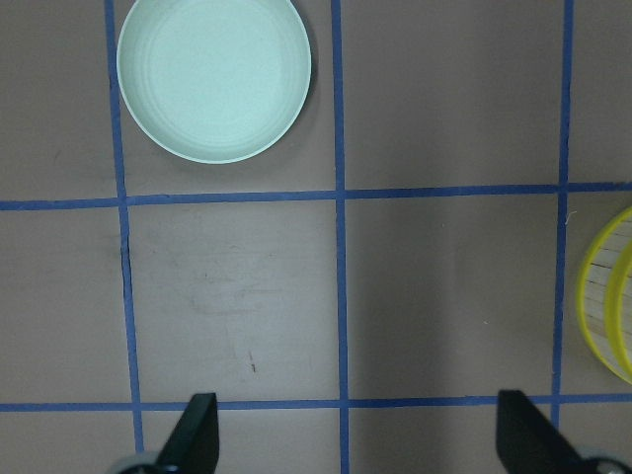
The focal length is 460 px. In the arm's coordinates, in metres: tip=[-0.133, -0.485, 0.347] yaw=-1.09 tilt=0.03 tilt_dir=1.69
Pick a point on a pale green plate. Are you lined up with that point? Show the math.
Pale green plate: pixel (213, 71)
Where the gripper would land: (339, 260)
Gap right in the image ~ -0.132 m
Gap up in the image ~ 0.204 m
Image right, in the arm's axes = (cos(yaw), sin(yaw)) = (cos(-1.09), sin(-1.09)) = (0.462, -0.887)
Image up, in the arm's axes = (-sin(yaw), cos(yaw)) = (0.887, 0.462)
Move = gap right * image right + gap up * image up = -0.132 * (0.462, -0.887) + 0.204 * (0.887, 0.462) = (0.120, 0.211) m
Goal = tip + move = (-0.133, -0.485) + (0.120, 0.211) = (-0.013, -0.274) m
Distance to move = sqrt(0.120**2 + 0.211**2) = 0.243 m
Lined up (within 0.02 m)? 0.243 >= 0.02, so no
